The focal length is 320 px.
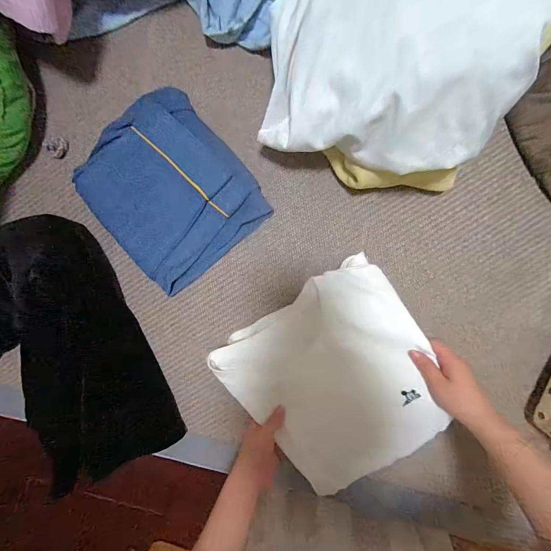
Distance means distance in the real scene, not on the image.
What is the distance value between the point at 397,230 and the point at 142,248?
1.335 feet

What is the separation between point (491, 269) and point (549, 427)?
23.5cm

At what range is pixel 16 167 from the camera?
1.688 feet

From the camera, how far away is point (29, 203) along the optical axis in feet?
1.754

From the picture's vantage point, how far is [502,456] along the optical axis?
0.354m

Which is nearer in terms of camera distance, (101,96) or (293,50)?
(293,50)

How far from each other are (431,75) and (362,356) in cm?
34.0

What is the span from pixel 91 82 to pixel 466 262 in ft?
2.214

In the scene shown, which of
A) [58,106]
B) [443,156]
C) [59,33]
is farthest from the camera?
[58,106]

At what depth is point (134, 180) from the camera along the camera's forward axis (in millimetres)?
503

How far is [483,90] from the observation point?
1.108ft

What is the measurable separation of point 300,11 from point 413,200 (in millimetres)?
294

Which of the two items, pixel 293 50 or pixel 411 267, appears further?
pixel 411 267

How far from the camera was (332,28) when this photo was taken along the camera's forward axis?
1.192 ft

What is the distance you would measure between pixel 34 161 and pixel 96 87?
0.162 meters

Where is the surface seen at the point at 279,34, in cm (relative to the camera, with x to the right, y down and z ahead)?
(0.4, -29.6, 41.2)

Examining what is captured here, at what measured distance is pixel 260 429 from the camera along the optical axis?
45.4 centimetres

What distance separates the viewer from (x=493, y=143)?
50.7 cm

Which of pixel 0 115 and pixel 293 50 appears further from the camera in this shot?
pixel 0 115

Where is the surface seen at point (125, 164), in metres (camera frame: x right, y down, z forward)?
(-0.233, -0.172, 0.503)

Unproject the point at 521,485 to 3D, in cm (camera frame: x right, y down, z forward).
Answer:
(25.6, 22.0, 33.7)

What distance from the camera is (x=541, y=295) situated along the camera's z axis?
50.0cm

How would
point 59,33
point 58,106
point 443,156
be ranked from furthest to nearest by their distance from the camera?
point 58,106 > point 59,33 > point 443,156
